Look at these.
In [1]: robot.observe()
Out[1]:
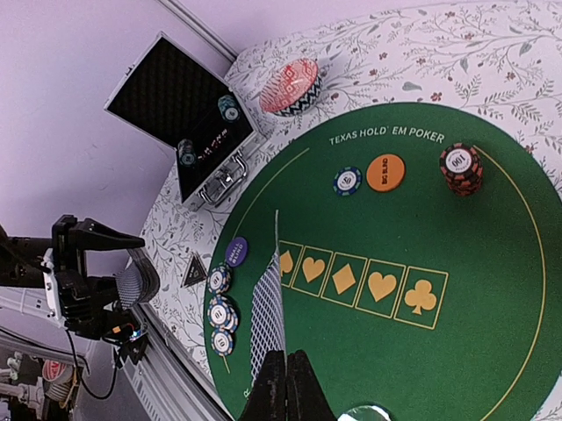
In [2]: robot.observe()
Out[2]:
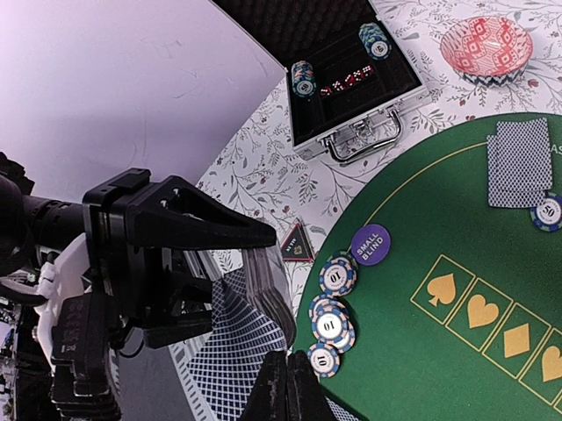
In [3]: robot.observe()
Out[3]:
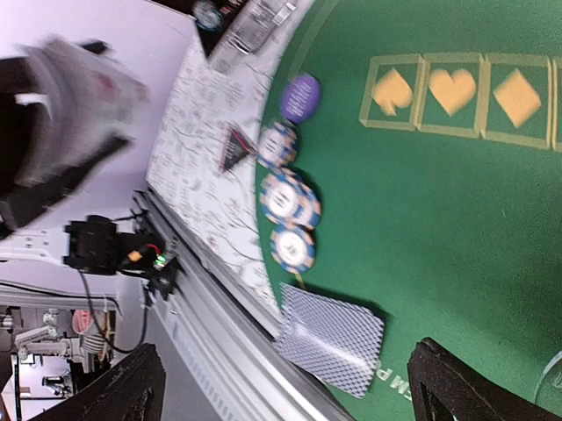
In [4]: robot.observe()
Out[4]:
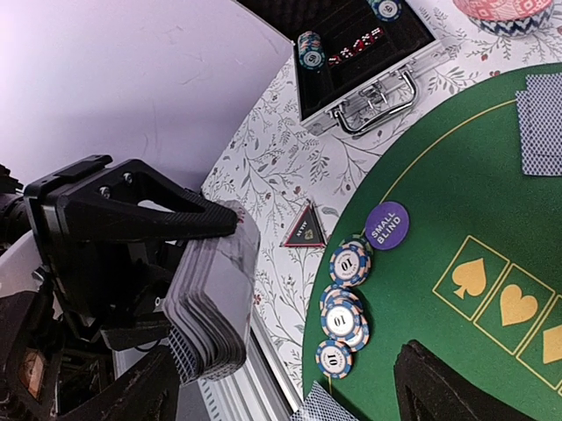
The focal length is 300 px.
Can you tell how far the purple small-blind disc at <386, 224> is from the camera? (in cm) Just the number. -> 26.8
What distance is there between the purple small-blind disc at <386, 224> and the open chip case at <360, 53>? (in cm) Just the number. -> 24.8
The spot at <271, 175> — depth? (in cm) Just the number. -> 43.6
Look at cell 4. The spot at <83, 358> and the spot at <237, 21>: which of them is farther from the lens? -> spot at <83, 358>
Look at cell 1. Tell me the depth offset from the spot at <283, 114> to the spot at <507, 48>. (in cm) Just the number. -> -16.9
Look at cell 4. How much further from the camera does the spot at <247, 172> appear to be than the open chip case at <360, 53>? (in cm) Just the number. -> 12.5
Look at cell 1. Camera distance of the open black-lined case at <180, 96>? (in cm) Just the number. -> 60.6
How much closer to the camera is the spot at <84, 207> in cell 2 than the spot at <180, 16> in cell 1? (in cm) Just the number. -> 56.4
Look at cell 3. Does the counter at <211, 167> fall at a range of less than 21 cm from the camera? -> no
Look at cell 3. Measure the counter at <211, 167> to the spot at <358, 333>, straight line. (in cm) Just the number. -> 27.3
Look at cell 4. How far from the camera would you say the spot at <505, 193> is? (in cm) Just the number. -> 19.6
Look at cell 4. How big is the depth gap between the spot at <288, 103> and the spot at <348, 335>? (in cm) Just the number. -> 22.5
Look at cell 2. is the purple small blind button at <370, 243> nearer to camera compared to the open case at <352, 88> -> yes
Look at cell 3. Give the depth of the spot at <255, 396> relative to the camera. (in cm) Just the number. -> 25.7
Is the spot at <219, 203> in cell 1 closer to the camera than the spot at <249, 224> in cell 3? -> no
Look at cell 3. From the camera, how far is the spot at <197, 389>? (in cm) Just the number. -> 33.7
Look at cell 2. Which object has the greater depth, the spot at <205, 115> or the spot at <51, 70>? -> spot at <205, 115>
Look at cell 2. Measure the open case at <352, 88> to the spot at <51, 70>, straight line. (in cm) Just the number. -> 53.7
